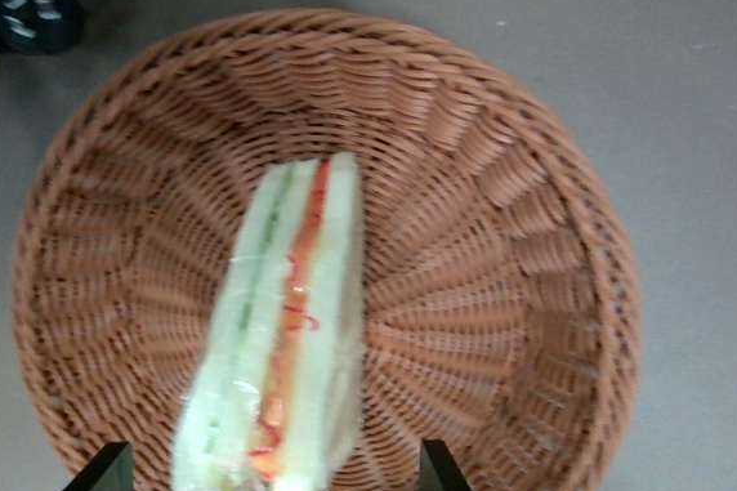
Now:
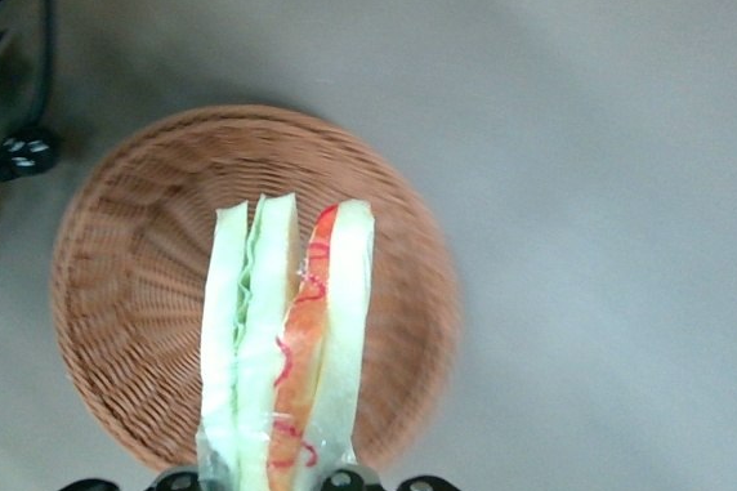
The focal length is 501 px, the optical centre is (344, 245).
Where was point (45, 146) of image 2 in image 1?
[58, 14]
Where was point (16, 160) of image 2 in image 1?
[10, 21]
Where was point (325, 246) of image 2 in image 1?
moved
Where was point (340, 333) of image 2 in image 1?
moved
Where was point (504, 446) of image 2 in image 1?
out of view
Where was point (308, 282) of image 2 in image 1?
moved
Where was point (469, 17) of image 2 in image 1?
out of view
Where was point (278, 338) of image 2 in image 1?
moved
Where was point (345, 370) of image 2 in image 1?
moved
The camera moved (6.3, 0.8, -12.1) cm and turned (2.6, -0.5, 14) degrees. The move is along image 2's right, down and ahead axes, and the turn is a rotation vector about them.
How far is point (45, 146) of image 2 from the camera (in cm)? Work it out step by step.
In image 1: (58, 14)
Lens distortion: small
With the camera's turn undone = (58, 14) rotated by (-2.6, 0.5, -14) degrees = (25, 115)
Disparity in y = 115 - 146 = -31 px
Pixels from centre = 115 - 245 = -130 px
Depth = (focal length · move down - pixels from centre · move ahead) / disparity = (501 · 0.8 - (-130) · (-12.1)) / (-31) = (400.8 - 1573) / (-31) = -1172.2 / (-31) = 37.8 cm
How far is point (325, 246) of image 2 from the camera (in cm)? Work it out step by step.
In image 1: it moved, so can't triangulate
Depth ≈ 14.1 cm
